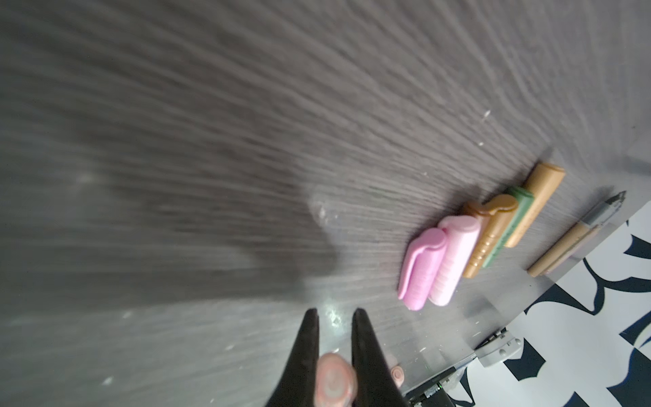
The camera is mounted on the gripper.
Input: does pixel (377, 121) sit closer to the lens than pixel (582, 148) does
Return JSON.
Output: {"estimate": true}
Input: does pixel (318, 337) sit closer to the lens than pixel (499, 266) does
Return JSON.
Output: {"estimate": true}
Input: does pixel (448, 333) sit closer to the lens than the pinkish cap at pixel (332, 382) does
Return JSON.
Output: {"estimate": false}
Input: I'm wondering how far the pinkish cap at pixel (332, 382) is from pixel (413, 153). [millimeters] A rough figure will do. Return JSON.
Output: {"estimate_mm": 69}
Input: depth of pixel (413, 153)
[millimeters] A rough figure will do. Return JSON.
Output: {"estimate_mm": 79}
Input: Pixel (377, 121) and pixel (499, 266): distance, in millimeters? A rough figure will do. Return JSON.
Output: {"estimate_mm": 232}
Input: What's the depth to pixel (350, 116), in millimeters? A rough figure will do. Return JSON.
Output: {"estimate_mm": 60}
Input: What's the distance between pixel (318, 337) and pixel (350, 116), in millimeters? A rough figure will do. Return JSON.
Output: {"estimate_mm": 66}
